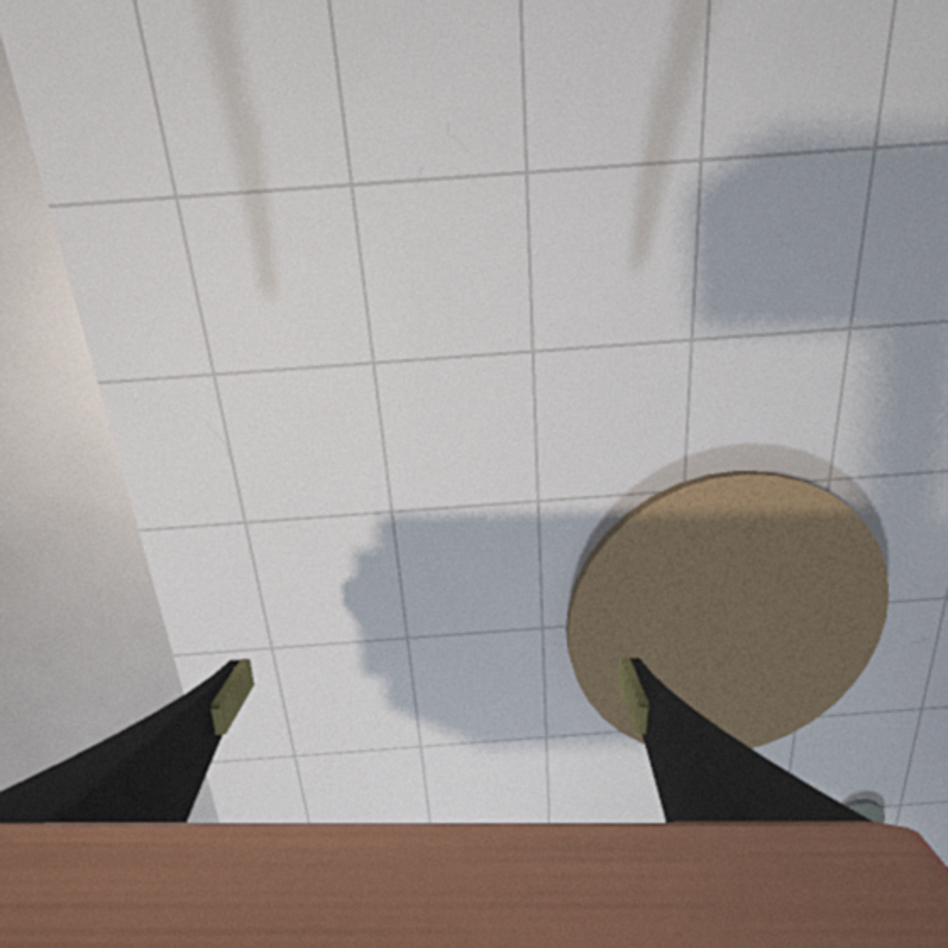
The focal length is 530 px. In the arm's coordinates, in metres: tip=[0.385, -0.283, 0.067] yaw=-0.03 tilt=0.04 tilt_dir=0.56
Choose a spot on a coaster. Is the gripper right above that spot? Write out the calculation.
Coaster: at (732, 603)
Where the gripper would land: (441, 579)
Error right in the image ~ 0.088 m
Error up in the image ~ -0.008 m
Image right, in the arm's axes = (cos(yaw), sin(yaw)) = (cos(-0.03), sin(-0.03)) = (1.000, -0.030)
Image up, in the arm's axes = (-sin(yaw), cos(yaw)) = (0.030, 1.000)
Move = error right * image right + error up * image up = 0.088 * (1.000, -0.030) + (-0.008) * (0.030, 1.000) = (0.088, -0.011) m
Target = tip + move = (0.385, -0.283) + (0.088, -0.011) = (0.473, -0.294) m
Distance to move = sqrt(0.088**2 + (-0.011)**2) = 0.089 m
Lined up (within 0.02 m)? 0.089 >= 0.02, so no
